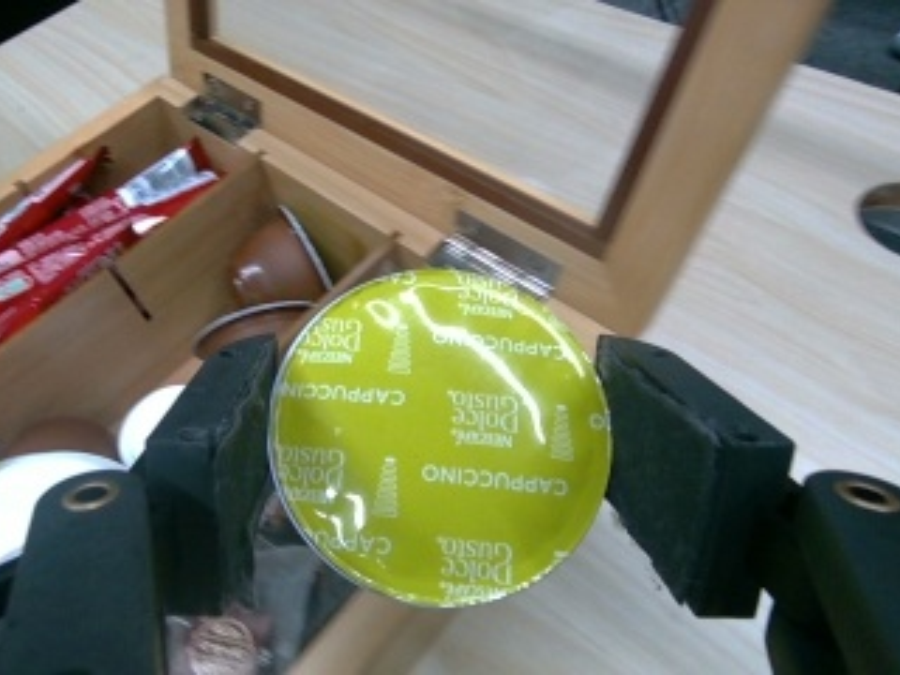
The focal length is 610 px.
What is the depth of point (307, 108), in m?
0.22
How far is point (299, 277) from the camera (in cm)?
22.5
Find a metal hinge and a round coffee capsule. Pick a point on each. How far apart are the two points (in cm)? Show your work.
Metal hinge: pixel (479, 248), depth ≈ 19.3 cm
Round coffee capsule: pixel (442, 420), depth ≈ 8.2 cm
Gap across the image ≈ 4.5 cm
Depth gap = 19.3 - 8.2 = 11.1 cm
Distance = sqrt(gap across the image^2 + depth gap^2) = sqrt(4.5^2 + 11.1^2) = 12.0 cm
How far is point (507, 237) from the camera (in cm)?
18.5
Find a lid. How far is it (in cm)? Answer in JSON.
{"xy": [555, 127], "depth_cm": 33.1}
